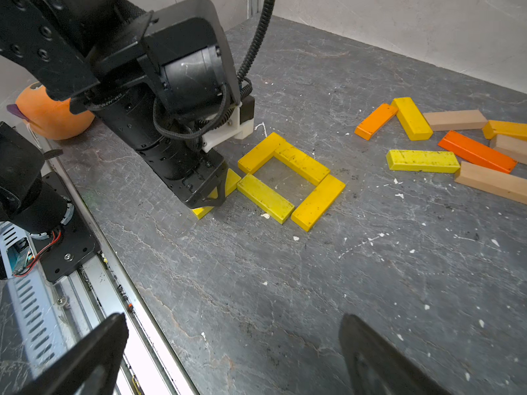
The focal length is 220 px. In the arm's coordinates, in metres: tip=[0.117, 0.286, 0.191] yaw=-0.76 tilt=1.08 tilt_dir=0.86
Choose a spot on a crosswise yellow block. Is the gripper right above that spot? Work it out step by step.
Crosswise yellow block: at (404, 159)
Spot straight below the gripper: (251, 349)
Gap right in the image ≈ 0.241 m
Gap up in the image ≈ 0.229 m
Image right, in the arm's axes = (cos(yaw), sin(yaw)) = (cos(-0.76), sin(-0.76)) = (0.725, -0.689)
Image up, in the arm's axes = (-sin(yaw), cos(yaw)) = (0.689, 0.725)
Move = gap right * image right + gap up * image up = 0.241 * (0.725, -0.689) + 0.229 * (0.689, 0.725) = (0.333, 0.000) m
Target = tip + move = (0.117, 0.286) + (0.333, 0.000) = (0.450, 0.286) m
Distance to move = sqrt(0.333^2 + 0.000^2) = 0.333 m
Lined up (within 0.02 m)? 0.333 >= 0.02, so no
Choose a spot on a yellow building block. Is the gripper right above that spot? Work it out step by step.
Yellow building block: at (413, 122)
Spot straight below the gripper: (251, 349)
Gap right in the image ≈ 0.286 m
Gap up in the image ≈ 0.306 m
Image right, in the arm's axes = (cos(yaw), sin(yaw)) = (cos(-0.76), sin(-0.76)) = (0.725, -0.689)
Image up, in the arm's axes = (-sin(yaw), cos(yaw)) = (0.689, 0.725)
Move = gap right * image right + gap up * image up = 0.286 * (0.725, -0.689) + 0.306 * (0.689, 0.725) = (0.418, 0.025) m
Target = tip + move = (0.117, 0.286) + (0.418, 0.025) = (0.535, 0.311) m
Distance to move = sqrt(0.418^2 + 0.025^2) = 0.419 m
Lined up (within 0.02 m)? 0.419 >= 0.02, so no
